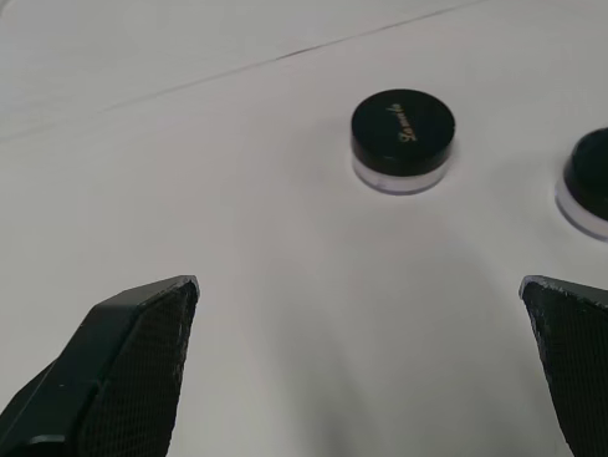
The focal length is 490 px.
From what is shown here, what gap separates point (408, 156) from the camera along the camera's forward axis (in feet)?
0.765

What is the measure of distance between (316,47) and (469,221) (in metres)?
0.173

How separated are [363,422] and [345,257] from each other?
7.7 centimetres

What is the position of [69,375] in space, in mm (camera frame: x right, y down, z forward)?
(-30, 19, 61)

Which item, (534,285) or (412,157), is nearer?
(534,285)

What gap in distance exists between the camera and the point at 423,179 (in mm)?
242

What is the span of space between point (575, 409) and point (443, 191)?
18.0 cm

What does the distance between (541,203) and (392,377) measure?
119 mm

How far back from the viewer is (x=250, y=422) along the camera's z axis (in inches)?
7.39

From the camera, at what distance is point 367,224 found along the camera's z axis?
0.241 meters

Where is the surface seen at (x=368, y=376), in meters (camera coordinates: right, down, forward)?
(0.026, 0.060, 0.194)

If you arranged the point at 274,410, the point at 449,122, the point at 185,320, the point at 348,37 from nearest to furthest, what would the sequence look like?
the point at 185,320 → the point at 274,410 → the point at 449,122 → the point at 348,37

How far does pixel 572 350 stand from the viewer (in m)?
0.081

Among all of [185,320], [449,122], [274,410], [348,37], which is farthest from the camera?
[348,37]

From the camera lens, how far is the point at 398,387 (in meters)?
0.189

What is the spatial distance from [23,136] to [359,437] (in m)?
0.284

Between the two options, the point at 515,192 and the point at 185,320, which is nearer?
the point at 185,320

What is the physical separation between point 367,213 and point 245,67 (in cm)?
15.2

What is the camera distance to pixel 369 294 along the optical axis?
217mm

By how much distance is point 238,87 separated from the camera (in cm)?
32.3

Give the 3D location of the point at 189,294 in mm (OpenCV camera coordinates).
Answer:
(-23, 13, 98)

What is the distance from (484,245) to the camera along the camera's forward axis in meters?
0.227

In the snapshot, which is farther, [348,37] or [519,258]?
[348,37]
